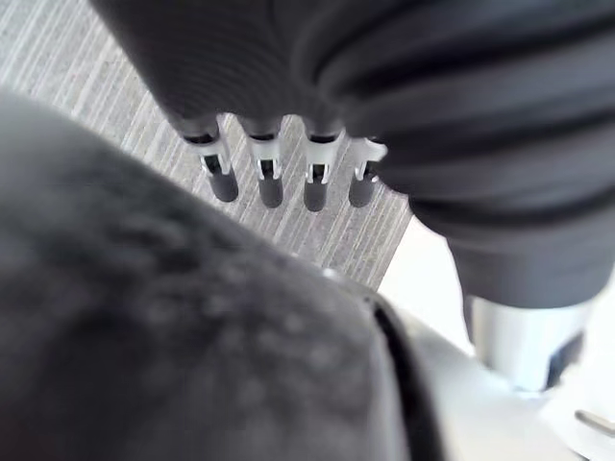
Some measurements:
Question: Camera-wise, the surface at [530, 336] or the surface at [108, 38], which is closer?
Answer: surface at [530, 336]

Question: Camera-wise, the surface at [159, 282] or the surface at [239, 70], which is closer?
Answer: surface at [159, 282]

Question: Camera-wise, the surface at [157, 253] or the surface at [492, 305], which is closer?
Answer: surface at [157, 253]

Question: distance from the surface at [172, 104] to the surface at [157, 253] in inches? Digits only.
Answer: 2.4

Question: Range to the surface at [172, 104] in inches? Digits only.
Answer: 3.5

